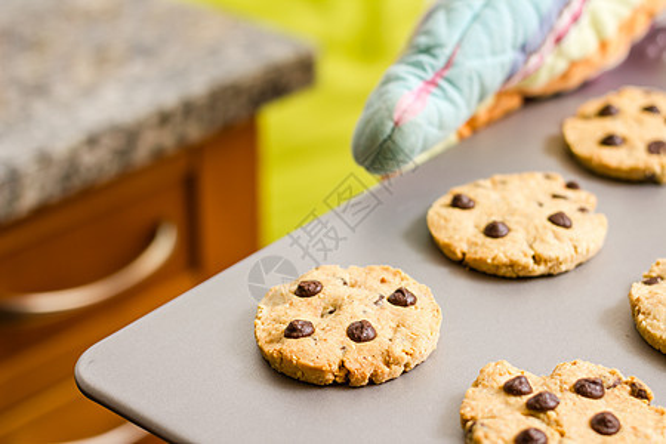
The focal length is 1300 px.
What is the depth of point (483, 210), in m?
0.60
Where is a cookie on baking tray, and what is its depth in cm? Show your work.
Position in the image: (348, 324)
Edges: (255, 330), (440, 320)
Size in the image = √((440 - 255)² + (330 - 320)²) = 185 px
Real size ≈ 7.4 cm
Depth = focal length × real size / size in the image = 1300 × 7.4 / 185 = 52.0 cm
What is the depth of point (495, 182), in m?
0.62
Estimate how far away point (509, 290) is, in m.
0.55
